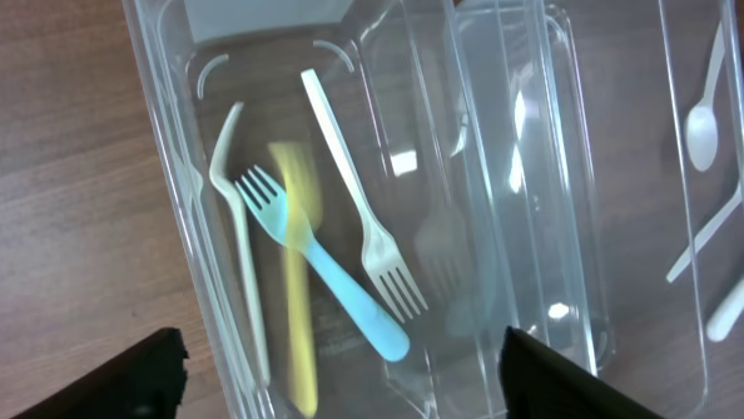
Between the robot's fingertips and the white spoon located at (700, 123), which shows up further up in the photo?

the white spoon located at (700, 123)

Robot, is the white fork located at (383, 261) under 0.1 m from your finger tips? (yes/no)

no

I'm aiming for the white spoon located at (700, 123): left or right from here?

right

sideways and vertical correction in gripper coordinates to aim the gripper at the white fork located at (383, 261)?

0.027 m right; 0.083 m down

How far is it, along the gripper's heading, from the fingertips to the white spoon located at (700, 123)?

0.265 m

